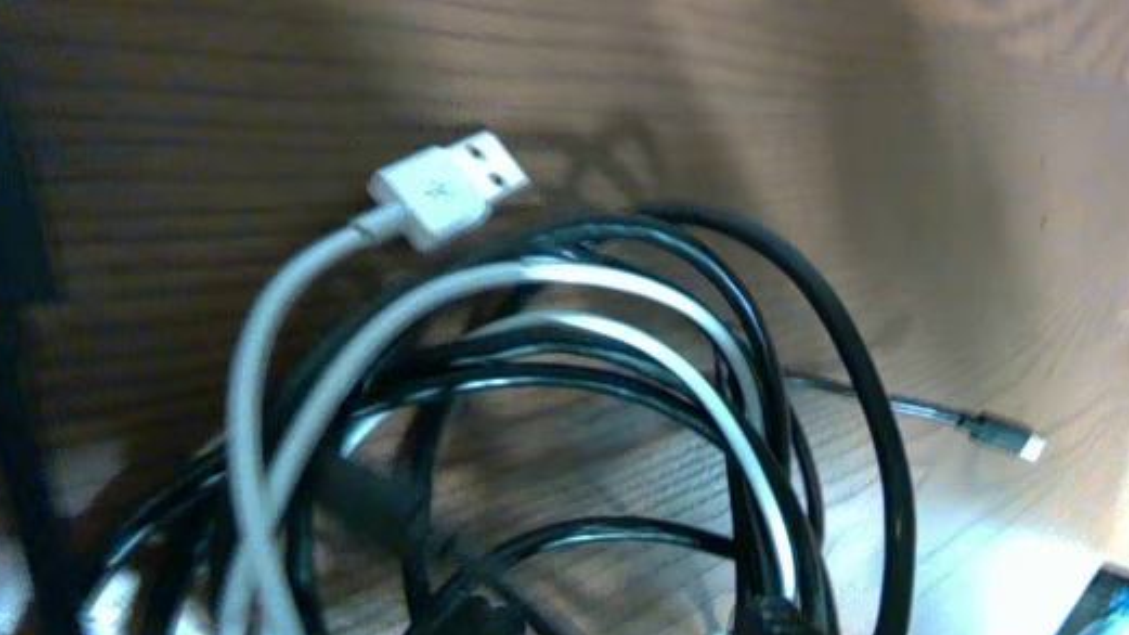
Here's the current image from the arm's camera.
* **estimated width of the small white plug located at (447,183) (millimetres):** 15
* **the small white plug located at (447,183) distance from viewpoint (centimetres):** 12.2
